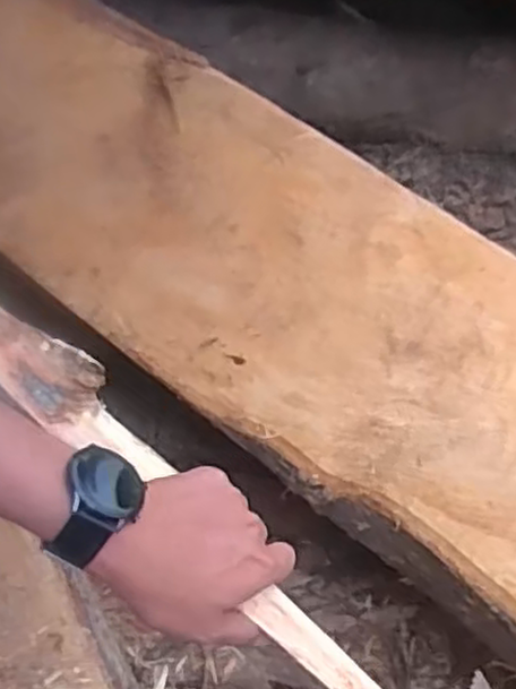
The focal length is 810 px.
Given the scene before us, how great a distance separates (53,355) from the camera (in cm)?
47.7

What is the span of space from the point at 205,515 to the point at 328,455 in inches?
13.13

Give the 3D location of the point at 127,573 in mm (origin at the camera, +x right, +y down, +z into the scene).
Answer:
(-67, 117, 402)

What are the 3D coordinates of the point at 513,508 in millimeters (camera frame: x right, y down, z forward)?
(214, 142, 710)

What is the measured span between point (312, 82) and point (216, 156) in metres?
0.59

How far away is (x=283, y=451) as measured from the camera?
2.561 ft

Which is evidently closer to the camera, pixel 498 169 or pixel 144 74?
pixel 144 74

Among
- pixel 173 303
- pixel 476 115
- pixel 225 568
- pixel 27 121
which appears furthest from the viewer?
pixel 476 115

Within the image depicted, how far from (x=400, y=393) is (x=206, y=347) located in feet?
0.63

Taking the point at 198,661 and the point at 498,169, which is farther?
the point at 498,169

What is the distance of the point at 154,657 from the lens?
88.3 cm

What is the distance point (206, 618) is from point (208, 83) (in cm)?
59.3

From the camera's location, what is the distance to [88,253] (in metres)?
0.86

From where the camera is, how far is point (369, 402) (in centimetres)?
76.0

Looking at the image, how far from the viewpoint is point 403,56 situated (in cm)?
131.5

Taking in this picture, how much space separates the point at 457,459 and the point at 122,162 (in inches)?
18.04

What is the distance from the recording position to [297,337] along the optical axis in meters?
0.79

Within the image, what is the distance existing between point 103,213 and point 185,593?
53.9 cm

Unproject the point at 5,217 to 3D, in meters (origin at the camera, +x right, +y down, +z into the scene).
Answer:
(-0.283, -0.140, 0.909)

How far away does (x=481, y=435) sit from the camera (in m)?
0.73

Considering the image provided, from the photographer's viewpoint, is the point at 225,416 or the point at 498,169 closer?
the point at 225,416

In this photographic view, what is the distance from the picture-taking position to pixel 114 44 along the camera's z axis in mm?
897

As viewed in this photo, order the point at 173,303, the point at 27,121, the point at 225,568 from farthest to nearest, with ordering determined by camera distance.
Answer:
the point at 27,121
the point at 173,303
the point at 225,568
